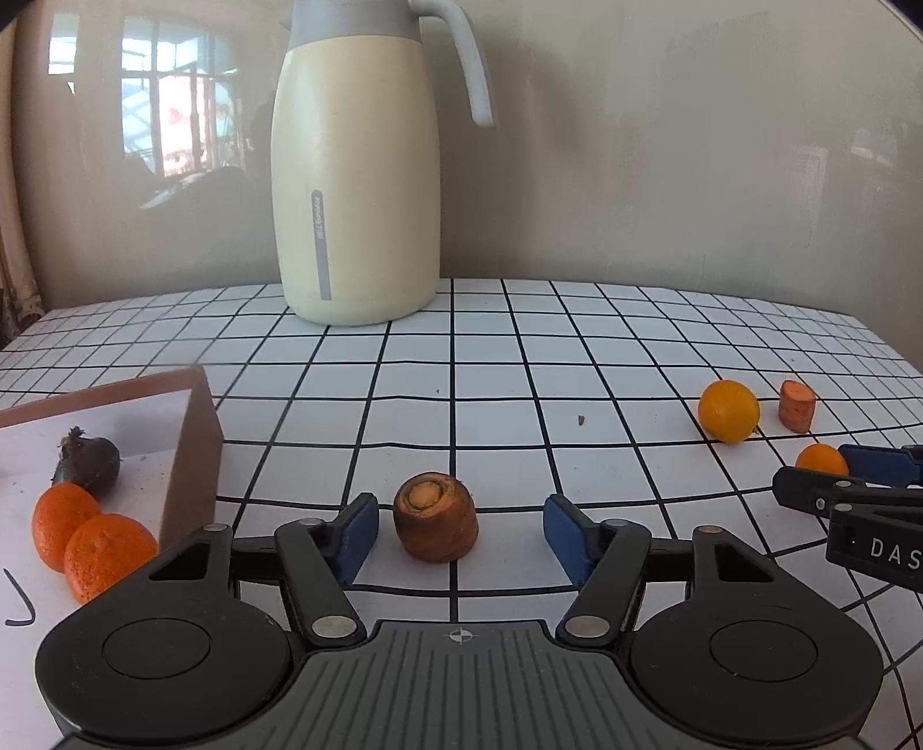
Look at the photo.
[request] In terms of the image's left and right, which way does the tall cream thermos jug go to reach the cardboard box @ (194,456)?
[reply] Left
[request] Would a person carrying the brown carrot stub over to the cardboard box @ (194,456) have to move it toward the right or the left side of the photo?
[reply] Left
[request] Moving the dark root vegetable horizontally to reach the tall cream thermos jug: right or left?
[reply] Right
